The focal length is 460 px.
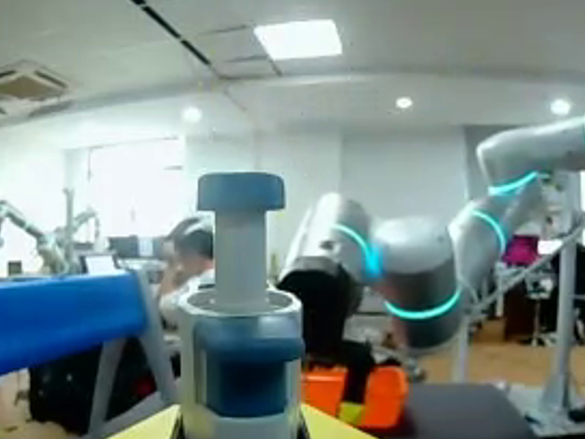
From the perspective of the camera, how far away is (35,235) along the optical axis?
105.03 inches

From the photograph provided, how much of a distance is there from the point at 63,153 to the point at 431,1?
535.3cm

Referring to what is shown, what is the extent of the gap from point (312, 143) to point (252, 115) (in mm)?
901

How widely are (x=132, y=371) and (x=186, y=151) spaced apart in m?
4.688

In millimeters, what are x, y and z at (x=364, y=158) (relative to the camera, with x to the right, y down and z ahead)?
(900, -757, 5595)

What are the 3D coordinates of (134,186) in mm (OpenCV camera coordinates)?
(-2089, -456, 5817)

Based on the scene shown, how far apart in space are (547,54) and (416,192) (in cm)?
250.5

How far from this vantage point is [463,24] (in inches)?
120.98

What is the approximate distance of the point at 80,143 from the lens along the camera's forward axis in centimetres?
575.1

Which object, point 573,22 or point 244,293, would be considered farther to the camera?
point 573,22

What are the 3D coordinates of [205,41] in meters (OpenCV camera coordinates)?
(-0.661, -1.419, 3.398)

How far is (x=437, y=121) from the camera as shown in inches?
212.65

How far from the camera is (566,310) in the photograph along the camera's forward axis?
2310mm

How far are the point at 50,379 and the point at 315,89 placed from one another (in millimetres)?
3688

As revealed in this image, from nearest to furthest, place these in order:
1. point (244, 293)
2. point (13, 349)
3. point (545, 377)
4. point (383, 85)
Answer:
point (244, 293) < point (13, 349) < point (545, 377) < point (383, 85)

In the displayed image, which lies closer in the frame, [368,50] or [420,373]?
[420,373]

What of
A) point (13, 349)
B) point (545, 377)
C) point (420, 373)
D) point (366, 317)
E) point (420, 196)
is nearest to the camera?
point (13, 349)

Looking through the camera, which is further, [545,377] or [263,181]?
[545,377]

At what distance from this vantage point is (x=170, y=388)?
48.9 centimetres

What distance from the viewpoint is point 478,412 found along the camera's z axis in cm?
73.4

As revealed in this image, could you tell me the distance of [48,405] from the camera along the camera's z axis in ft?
4.351

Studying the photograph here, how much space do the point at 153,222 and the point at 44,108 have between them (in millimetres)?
2083

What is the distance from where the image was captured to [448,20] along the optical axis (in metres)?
3.035
